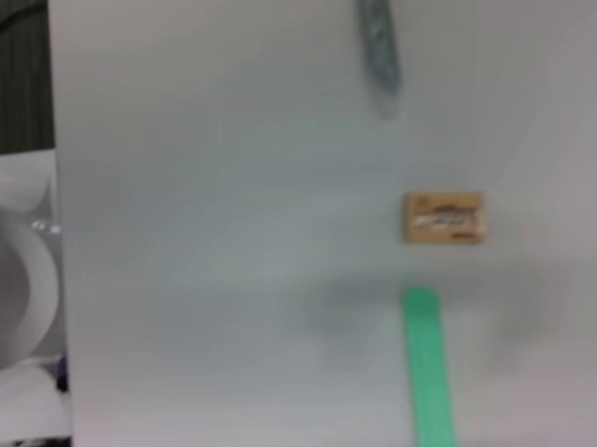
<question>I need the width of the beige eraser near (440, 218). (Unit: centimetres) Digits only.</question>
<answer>2.3</answer>
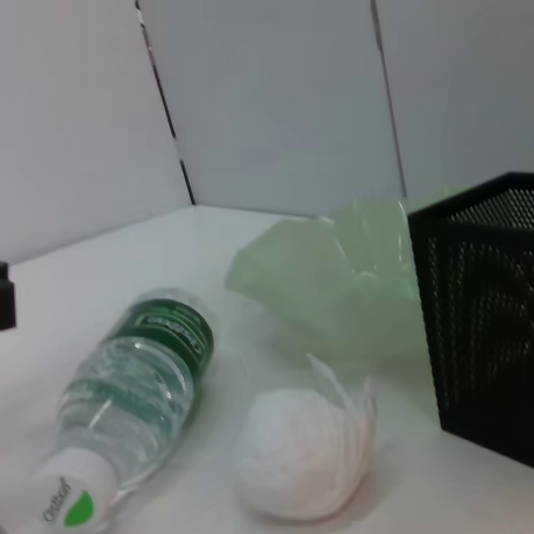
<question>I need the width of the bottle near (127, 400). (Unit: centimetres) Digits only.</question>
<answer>5.8</answer>
